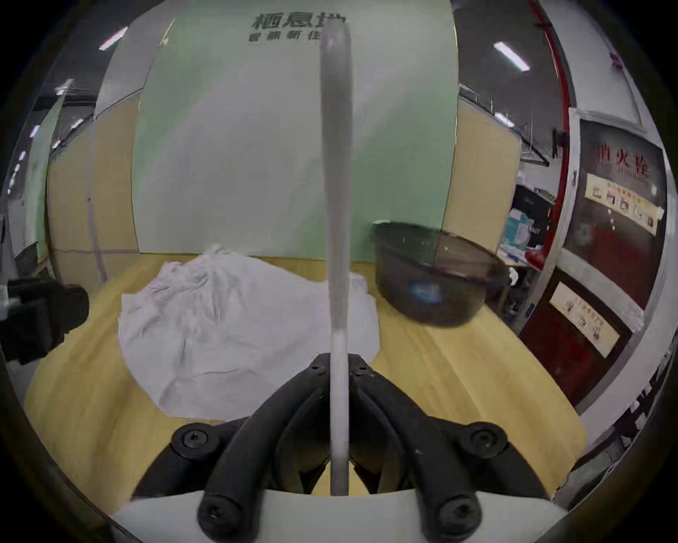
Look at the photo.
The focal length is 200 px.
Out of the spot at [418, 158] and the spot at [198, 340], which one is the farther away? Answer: The spot at [418, 158]
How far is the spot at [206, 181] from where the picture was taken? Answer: ~486 mm
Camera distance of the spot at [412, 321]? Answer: ~418 mm
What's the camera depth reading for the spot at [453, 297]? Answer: ~346 mm
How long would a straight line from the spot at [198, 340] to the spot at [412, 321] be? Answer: ~431 mm
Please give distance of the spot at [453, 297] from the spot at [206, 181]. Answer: ~720 mm
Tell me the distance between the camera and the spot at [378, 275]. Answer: ~497 mm
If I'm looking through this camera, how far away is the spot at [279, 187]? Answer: ~533 mm
